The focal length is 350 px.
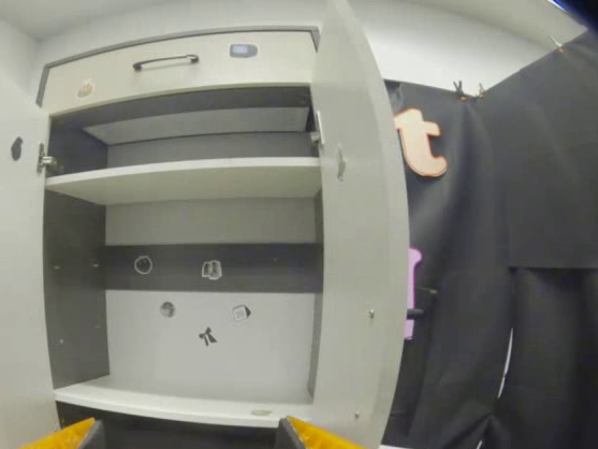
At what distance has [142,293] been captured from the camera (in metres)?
0.743

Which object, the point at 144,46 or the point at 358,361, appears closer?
the point at 358,361

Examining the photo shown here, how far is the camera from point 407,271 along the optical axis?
0.235 meters

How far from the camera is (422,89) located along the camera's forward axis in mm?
1158

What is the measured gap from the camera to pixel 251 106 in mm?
607

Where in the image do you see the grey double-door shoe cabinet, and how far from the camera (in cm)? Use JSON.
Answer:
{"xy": [194, 183], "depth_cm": 58.8}

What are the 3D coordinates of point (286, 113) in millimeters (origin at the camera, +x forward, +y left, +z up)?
(649, 11, 246)

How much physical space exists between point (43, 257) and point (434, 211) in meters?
1.059

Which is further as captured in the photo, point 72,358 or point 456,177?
point 456,177

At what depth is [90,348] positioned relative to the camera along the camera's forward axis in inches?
24.11

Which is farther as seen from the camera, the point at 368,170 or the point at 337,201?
the point at 337,201

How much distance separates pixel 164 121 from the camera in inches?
25.51

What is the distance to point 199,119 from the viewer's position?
65.4 centimetres

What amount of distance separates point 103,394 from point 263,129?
70.2 cm

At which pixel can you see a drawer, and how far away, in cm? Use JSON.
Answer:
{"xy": [184, 64], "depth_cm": 51.1}

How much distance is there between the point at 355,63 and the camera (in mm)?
270

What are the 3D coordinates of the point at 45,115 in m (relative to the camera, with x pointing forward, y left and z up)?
(0.460, 0.409, 0.248)

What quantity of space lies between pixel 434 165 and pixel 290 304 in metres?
0.724

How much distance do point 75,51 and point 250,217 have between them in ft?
4.402
